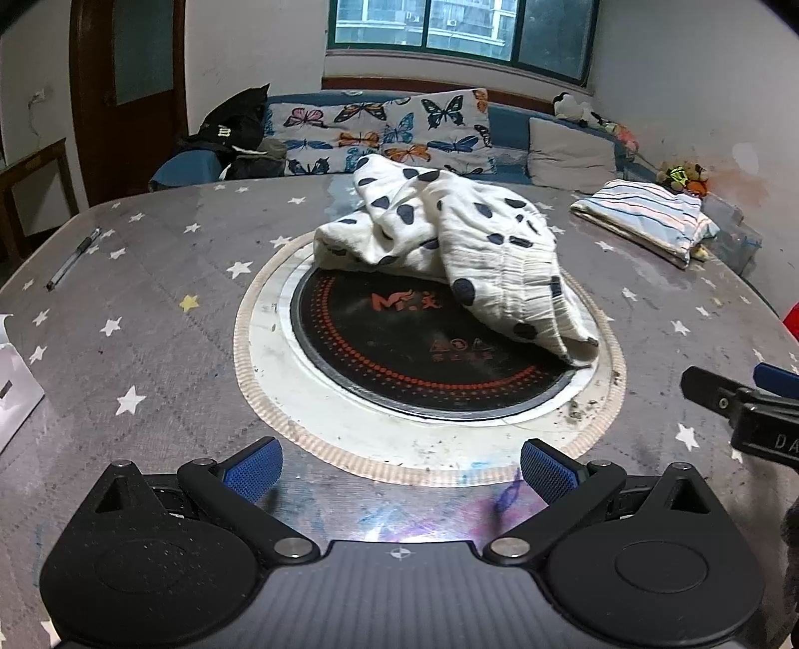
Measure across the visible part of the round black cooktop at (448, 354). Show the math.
True size ≈ 20.8 cm
Opposite edges: (290, 320), (571, 381)
Apparent size = √((571 − 290)² + (381 − 320)²) = 288 px
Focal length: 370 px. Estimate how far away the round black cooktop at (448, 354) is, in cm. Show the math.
Depth = focal length × true size ÷ apparent size = 370 × 20.8 ÷ 288 = 26.7 cm
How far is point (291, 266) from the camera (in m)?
0.320
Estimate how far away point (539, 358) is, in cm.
25.8
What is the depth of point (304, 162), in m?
1.489
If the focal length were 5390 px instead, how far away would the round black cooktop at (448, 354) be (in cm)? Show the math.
Depth = focal length × true size ÷ apparent size = 5390 × 20.8 ÷ 288 = 389.3 cm
